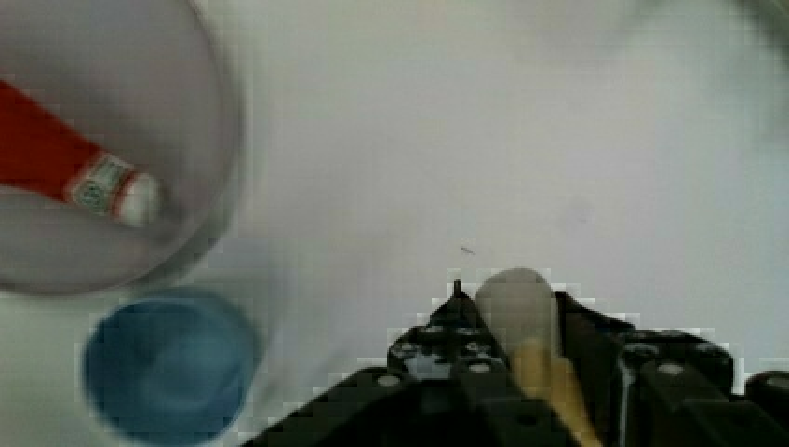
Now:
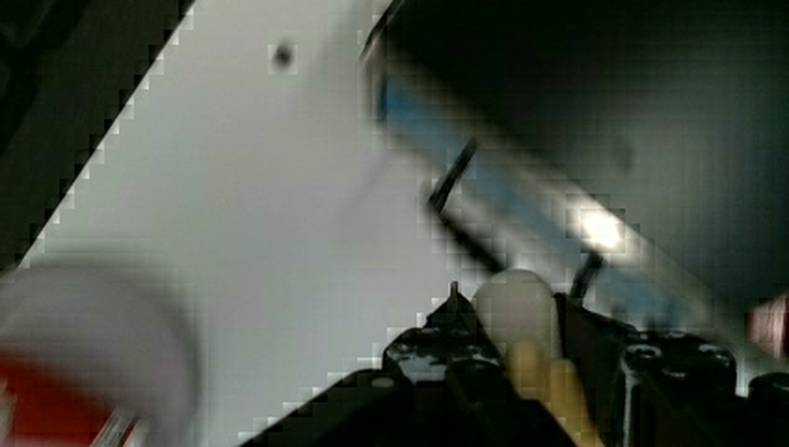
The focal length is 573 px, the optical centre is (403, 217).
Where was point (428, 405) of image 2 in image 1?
on the gripper
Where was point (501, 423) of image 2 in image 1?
on the gripper
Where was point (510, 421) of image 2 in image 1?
on the gripper
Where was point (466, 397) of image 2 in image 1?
on the gripper
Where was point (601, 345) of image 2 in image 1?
on the gripper
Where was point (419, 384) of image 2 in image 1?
on the gripper
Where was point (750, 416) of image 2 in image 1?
on the gripper
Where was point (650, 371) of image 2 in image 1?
on the gripper
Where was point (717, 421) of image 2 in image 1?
on the gripper
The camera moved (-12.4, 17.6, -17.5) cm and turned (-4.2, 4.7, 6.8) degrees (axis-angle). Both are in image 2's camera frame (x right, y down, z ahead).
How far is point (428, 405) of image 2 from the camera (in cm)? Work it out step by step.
In image 1: it moves with the camera, so can't triangulate
Depth ≈ 10.7 cm
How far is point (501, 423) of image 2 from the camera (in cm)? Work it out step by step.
In image 1: it moves with the camera, so can't triangulate
Depth ≈ 8.6 cm
